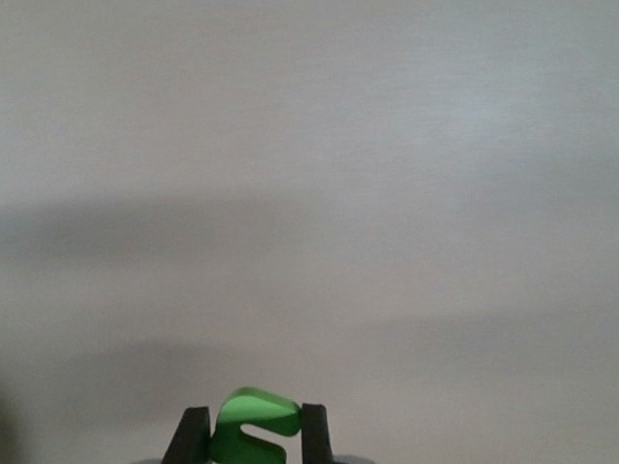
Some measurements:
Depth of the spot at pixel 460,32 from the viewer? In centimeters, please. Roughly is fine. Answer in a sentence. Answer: Looking through the camera, the spot at pixel 460,32 is about 24cm away.
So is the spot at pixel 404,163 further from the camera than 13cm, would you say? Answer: Yes.
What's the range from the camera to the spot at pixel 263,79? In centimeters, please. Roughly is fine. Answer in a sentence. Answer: The estimated depth of the spot at pixel 263,79 from the camera is 24cm.
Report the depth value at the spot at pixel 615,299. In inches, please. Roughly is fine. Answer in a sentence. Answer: The camera is separated from the spot at pixel 615,299 by 10in.
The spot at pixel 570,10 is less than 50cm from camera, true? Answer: Yes.
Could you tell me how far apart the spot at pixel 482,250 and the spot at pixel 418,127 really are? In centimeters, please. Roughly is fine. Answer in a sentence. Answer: A string stretched from the spot at pixel 482,250 to the spot at pixel 418,127 would measure 7cm.
